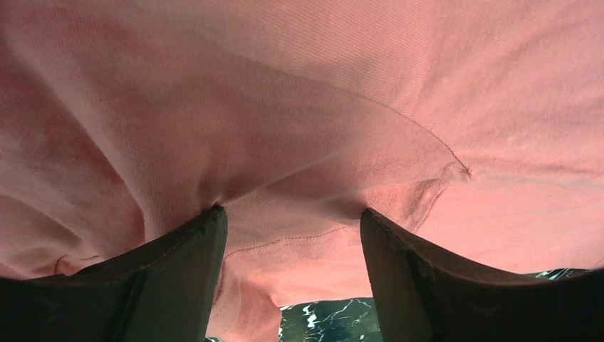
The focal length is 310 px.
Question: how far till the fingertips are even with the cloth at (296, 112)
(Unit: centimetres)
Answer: That'd be 1.2 cm.

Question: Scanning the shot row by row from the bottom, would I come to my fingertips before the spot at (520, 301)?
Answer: No.

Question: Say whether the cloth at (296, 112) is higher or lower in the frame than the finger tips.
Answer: The cloth at (296, 112) is higher in the frame.

